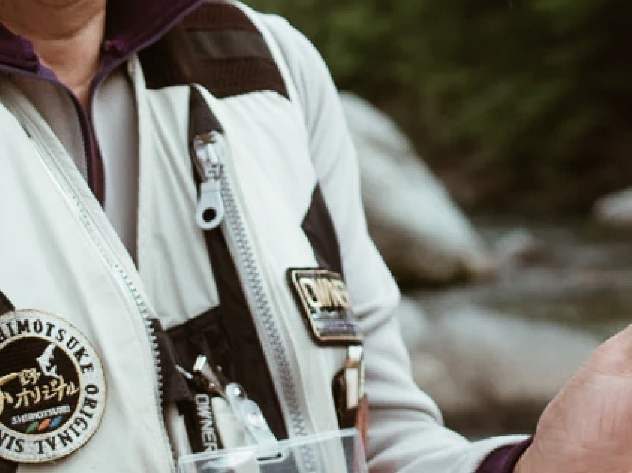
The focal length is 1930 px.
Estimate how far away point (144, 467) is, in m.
1.05
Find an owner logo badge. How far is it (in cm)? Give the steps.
Pixel: (325, 305)
Opposite edges: (300, 268), (348, 344)
Size in pixels = √((348 − 300)² + (344 − 268)²) = 90 px
Actual size ≈ 5.4 cm
Depth = focal length × actual size / size in pixels = 1930 × 5.4 / 90 = 115.8 cm
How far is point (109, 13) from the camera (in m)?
1.16
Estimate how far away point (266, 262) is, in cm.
112.8
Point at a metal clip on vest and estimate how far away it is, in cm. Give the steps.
Pixel: (233, 400)
Opposite edges: (194, 360), (275, 442)
Size in pixels = √((275 − 194)² + (442 − 360)²) = 115 px
Actual size ≈ 6.7 cm
Depth = focal length × actual size / size in pixels = 1930 × 6.7 / 115 = 112.4 cm
